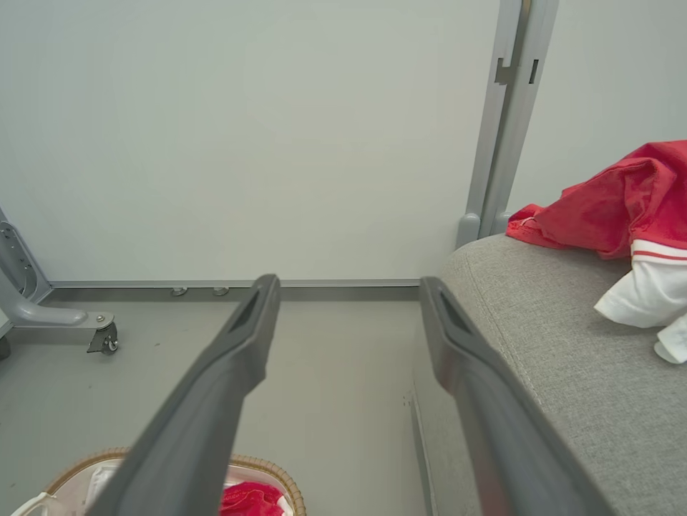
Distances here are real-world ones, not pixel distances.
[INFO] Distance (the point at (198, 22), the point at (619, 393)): 0.70 meters
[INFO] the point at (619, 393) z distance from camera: 0.22 meters
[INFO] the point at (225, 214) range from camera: 0.73 meters
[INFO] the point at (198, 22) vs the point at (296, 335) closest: the point at (198, 22)
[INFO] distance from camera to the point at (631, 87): 0.58 meters
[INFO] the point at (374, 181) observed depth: 0.68 meters
